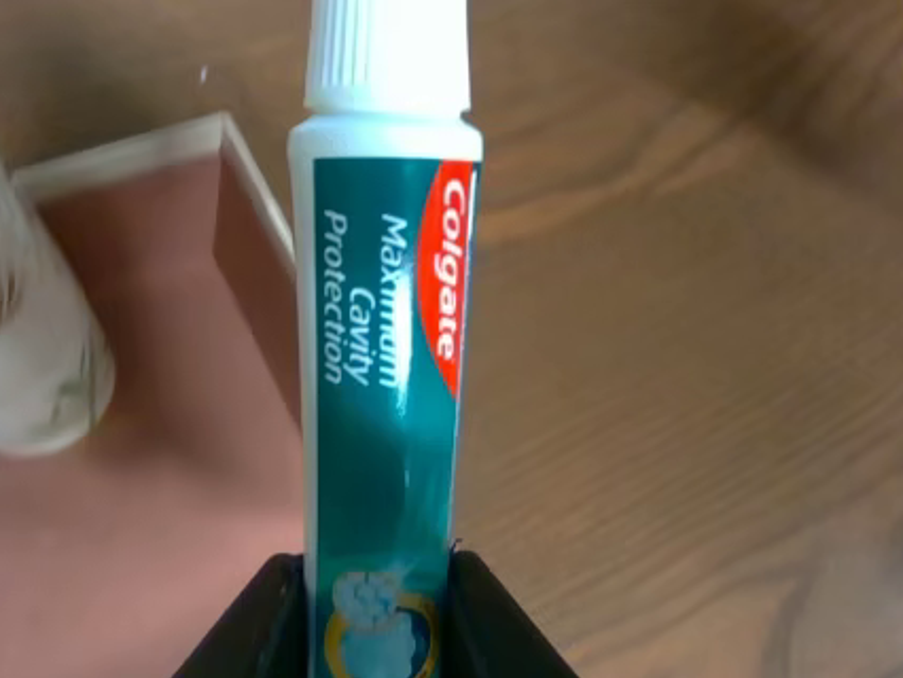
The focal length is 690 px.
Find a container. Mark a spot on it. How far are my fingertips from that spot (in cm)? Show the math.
Where the fingertips would meet: at (351, 588), depth ≈ 9.5 cm
Container: at (384, 153), depth ≈ 6.2 cm
Forward = object depth − fingertip depth = 6.2 − 9.5 = -3.3 cm
Right of the fingertips ≈ 0.3 cm
Down from the fingertips ≈ -5.1 cm
Straight-line distance = √(forward² + right² + down²) = √((-3.3)² + 0.3² + (-5.1)²) = 6.1 cm
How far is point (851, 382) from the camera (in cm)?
32.4
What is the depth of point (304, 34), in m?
0.309
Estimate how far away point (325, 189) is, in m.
0.064
